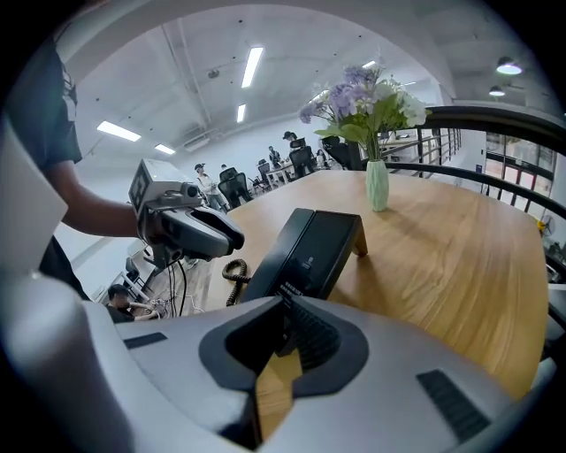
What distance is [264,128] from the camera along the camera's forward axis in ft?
13.78

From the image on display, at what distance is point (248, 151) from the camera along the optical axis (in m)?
4.33

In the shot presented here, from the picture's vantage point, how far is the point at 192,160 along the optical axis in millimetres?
3875

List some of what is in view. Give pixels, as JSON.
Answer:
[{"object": "coiled cord", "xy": [232, 272]}]

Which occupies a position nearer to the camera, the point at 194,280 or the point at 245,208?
the point at 245,208

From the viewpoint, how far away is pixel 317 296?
0.442ft

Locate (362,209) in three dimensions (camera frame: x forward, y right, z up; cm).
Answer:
(34.6, 21.7, 5.8)

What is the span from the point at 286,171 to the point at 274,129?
286.5cm

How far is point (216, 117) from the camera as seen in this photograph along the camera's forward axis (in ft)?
10.98

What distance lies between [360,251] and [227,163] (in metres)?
5.18

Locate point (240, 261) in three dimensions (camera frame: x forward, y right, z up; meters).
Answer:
(0.321, -0.114, -0.080)

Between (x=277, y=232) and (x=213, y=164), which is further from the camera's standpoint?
(x=213, y=164)

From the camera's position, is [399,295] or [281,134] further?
[281,134]

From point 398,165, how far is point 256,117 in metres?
5.37

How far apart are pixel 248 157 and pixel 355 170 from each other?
15.117ft

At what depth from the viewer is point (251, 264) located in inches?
12.40

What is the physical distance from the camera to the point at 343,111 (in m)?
0.18

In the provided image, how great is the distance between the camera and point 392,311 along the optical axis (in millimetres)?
126
